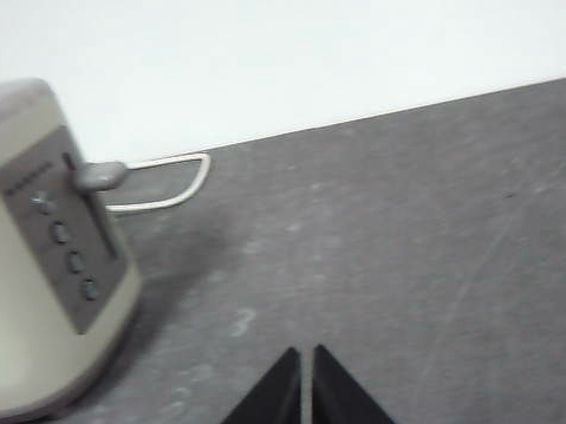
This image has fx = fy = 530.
In this picture, the toaster at <30, 284> is left of the gripper or right?
Left
Ignoring left-right and up-down, how far ahead of the fingers along the approach axis is the toaster at <30, 284> in cm?
Roughly 16.2 cm
